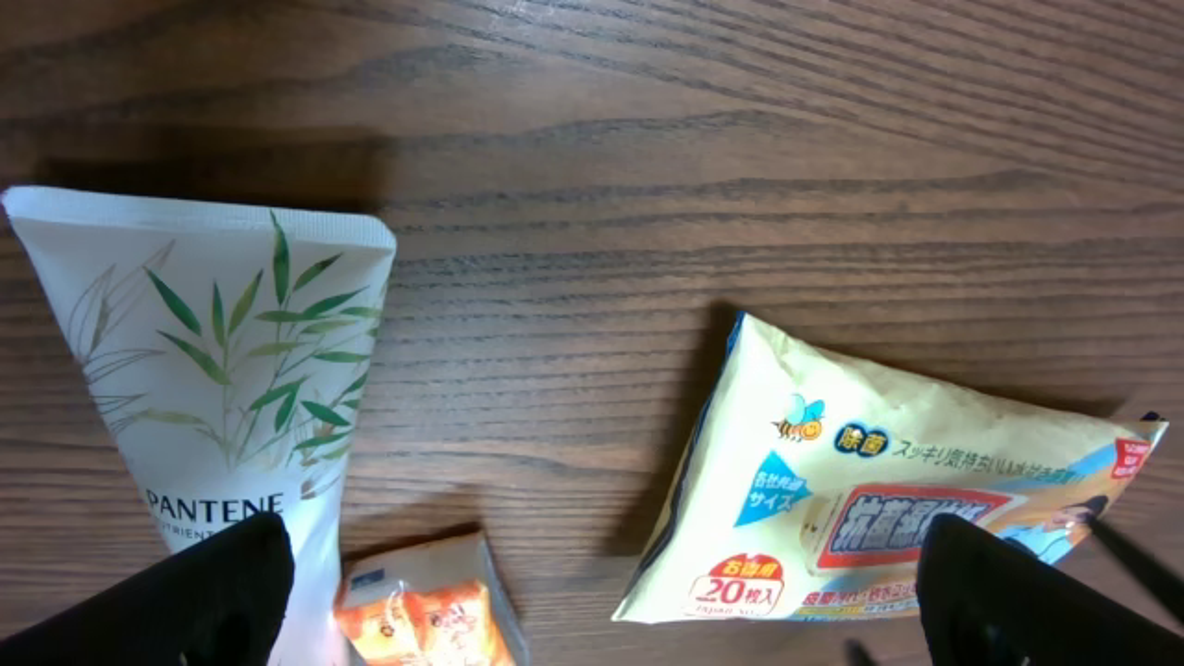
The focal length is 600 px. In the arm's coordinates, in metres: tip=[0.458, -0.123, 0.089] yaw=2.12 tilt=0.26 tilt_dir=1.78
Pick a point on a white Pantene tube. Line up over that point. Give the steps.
White Pantene tube: at (215, 298)
Spot straight below the gripper: (512, 286)
Gap right in the image ≈ -0.068 m
Gap up in the image ≈ 0.016 m
Image right, in the arm's axes = (cos(yaw), sin(yaw)) = (cos(2.12), sin(2.12)) = (-0.522, 0.853)
Image up, in the arm's axes = (-sin(yaw), cos(yaw)) = (-0.853, -0.522)
Move = gap right * image right + gap up * image up = -0.068 * (-0.522, 0.853) + 0.016 * (-0.853, -0.522) = (0.022, -0.066) m
Goal = tip + move = (0.458, -0.123) + (0.022, -0.066) = (0.480, -0.189) m
Distance to move = sqrt(0.022^2 + (-0.066)^2) = 0.070 m
Lined up before moving (within 0.02 m)? 0.070 >= 0.02, so no
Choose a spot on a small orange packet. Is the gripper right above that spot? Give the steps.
Small orange packet: at (426, 613)
Spot straight below the gripper: (512, 286)
Gap right in the image ≈ -0.039 m
Gap up in the image ≈ -0.105 m
Image right, in the arm's axes = (cos(yaw), sin(yaw)) = (cos(2.12), sin(2.12)) = (-0.522, 0.853)
Image up, in the arm's axes = (-sin(yaw), cos(yaw)) = (-0.853, -0.522)
Move = gap right * image right + gap up * image up = -0.039 * (-0.522, 0.853) + (-0.105) * (-0.853, -0.522) = (0.110, 0.022) m
Goal = tip + move = (0.458, -0.123) + (0.110, 0.022) = (0.568, -0.101) m
Distance to move = sqrt(0.110^2 + 0.022^2) = 0.112 m
Lined up (within 0.02 m)? 0.112 >= 0.02, so no
